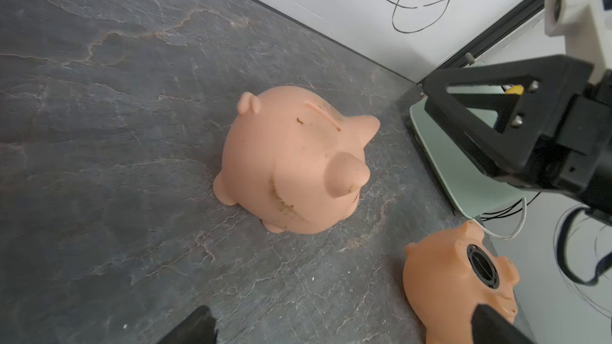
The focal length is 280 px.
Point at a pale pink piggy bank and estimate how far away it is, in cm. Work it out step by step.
Pixel: (293, 173)
Edges: (226, 140), (363, 184)
Apparent span = sqrt((363 - 226)^2 + (184 - 140)^2) = 144 px
Actual span: about 10.2 cm
Depth = focal length * actual span / apparent span = 280 * 10.2 / 144 = 19.8 cm
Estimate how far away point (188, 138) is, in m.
0.232
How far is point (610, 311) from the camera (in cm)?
49.4
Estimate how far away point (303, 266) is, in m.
0.253
